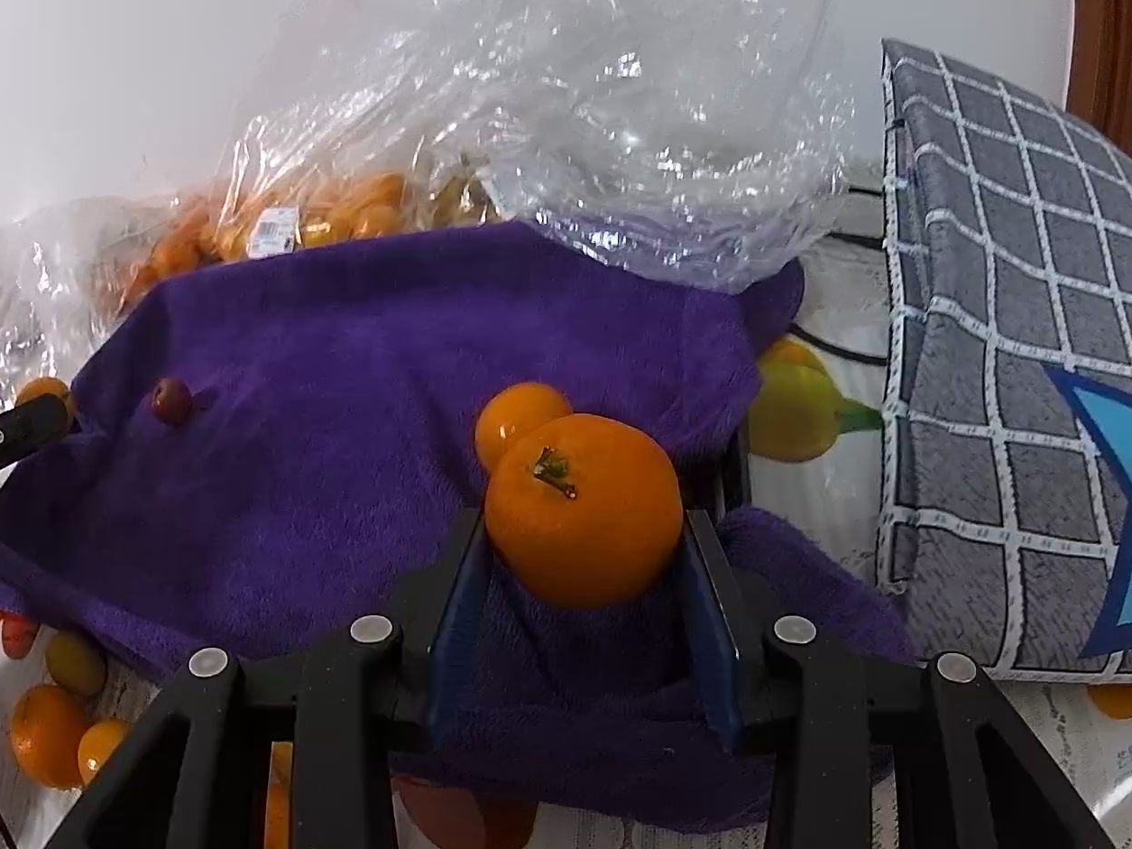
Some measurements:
Which side of the purple cloth at [344, 373] is the small orange at [584, 499] on in the image, left or right?
[A] right [B] left

[A] right

Does moving the small orange at [584, 499] to where the purple cloth at [344, 373] is mean moving it farther from the camera or closer to the camera?
[A] closer [B] farther

[B] farther

Is a gripper opening of 9.3 cm too small to fit around the small orange at [584, 499]?
[A] Yes [B] No

[B] No

